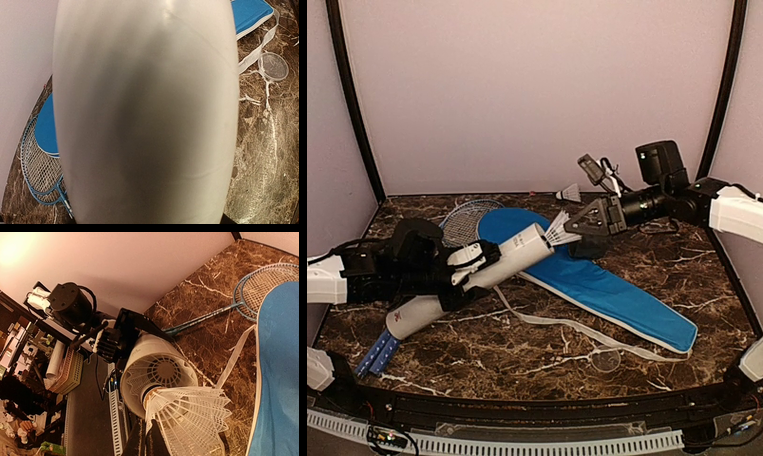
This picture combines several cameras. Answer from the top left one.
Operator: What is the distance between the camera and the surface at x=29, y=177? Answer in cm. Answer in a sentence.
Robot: From the lens, the surface at x=29, y=177 is about 33.0 centimetres away.
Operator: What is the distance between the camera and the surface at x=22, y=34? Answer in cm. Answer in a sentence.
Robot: From the lens, the surface at x=22, y=34 is about 37.1 centimetres away.
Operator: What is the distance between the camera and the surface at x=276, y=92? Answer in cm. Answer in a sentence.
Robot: From the lens, the surface at x=276, y=92 is about 21.3 centimetres away.
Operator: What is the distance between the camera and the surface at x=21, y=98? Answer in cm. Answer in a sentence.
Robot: From the lens, the surface at x=21, y=98 is about 43.4 centimetres away.
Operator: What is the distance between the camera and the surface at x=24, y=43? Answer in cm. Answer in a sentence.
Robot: From the lens, the surface at x=24, y=43 is about 39.1 centimetres away.
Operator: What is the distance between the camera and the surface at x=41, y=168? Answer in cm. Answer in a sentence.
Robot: From the lens, the surface at x=41, y=168 is about 33.4 centimetres away.
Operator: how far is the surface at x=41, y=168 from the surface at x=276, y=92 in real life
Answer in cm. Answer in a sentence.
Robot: The distance of the surface at x=276, y=92 from the surface at x=41, y=168 is about 53.8 centimetres.
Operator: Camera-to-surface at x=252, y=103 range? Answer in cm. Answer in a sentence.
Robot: The image puts the surface at x=252, y=103 at a depth of 22.5 centimetres.
